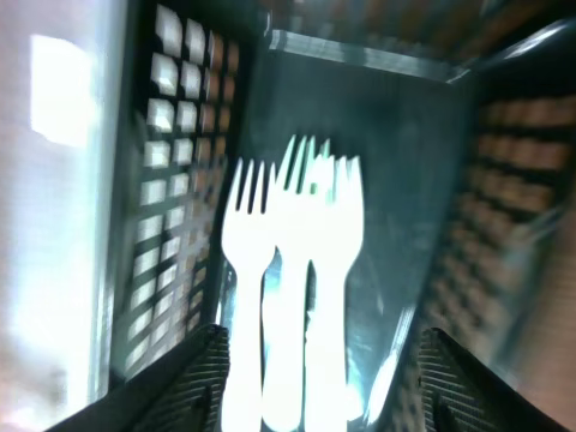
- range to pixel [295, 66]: 185mm.
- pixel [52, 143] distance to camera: 220mm.
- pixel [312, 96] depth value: 187mm.
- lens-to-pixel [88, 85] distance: 208mm.
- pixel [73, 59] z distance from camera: 207mm.
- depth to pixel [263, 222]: 204mm.
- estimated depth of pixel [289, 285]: 211mm.
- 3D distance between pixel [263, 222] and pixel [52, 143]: 123mm.
